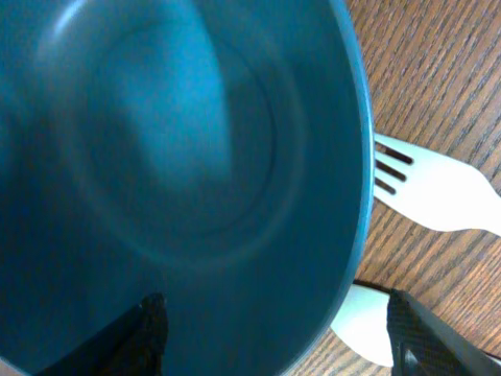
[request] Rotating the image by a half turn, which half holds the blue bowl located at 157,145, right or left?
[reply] right
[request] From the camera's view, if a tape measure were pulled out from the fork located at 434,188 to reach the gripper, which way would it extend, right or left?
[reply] left
